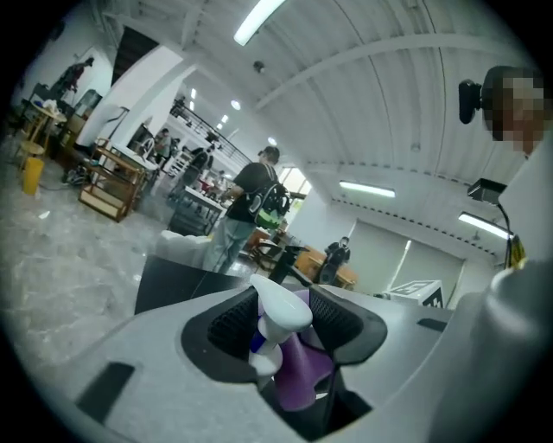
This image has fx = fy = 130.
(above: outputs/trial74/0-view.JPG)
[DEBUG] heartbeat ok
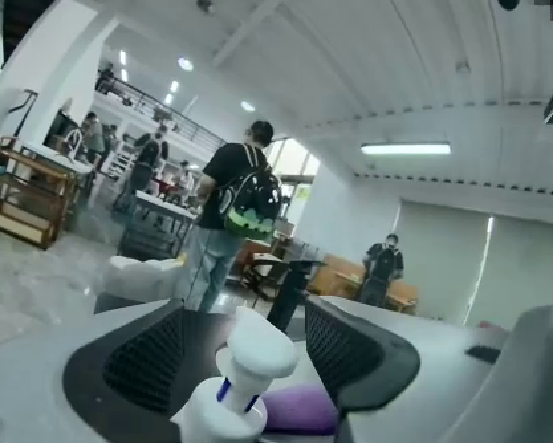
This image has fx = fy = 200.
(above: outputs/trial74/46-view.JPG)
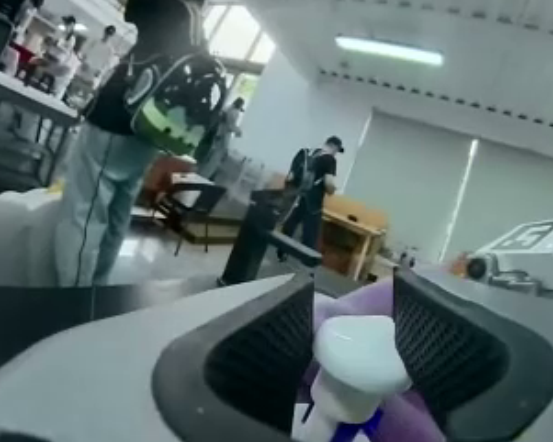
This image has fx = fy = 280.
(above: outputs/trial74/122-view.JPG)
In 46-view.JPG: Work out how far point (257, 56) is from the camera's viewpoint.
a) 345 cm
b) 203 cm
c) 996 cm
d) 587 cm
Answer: b) 203 cm
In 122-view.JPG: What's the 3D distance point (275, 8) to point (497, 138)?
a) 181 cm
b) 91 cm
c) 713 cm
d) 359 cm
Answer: d) 359 cm
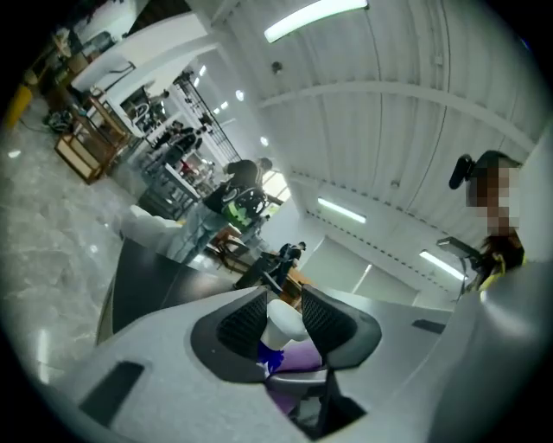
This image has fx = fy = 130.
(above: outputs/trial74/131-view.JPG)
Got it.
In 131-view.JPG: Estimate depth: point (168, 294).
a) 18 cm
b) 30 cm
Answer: a) 18 cm
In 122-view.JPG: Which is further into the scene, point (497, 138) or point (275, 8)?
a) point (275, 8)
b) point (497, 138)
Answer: b) point (497, 138)
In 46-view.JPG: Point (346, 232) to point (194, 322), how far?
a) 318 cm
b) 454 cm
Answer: b) 454 cm
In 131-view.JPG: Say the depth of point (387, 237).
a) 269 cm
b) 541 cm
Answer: a) 269 cm
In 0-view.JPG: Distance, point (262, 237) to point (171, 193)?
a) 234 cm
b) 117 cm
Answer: a) 234 cm
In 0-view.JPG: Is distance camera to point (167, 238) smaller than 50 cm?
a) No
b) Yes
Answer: a) No
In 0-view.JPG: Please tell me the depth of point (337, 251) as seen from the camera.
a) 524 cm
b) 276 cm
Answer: b) 276 cm
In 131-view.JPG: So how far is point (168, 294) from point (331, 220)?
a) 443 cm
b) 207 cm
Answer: a) 443 cm
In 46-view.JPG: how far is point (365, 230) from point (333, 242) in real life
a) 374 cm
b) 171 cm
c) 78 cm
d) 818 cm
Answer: c) 78 cm
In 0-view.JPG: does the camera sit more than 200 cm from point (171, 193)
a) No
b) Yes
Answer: b) Yes
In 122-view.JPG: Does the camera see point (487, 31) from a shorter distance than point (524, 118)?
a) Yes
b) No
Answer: a) Yes
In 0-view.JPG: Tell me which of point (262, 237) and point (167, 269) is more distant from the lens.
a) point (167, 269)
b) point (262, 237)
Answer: b) point (262, 237)
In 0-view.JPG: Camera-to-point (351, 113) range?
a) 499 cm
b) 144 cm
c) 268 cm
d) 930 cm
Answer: b) 144 cm
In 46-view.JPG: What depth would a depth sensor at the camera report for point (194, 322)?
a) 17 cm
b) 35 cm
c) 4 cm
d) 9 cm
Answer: b) 35 cm
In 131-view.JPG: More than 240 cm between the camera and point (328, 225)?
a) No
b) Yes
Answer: b) Yes
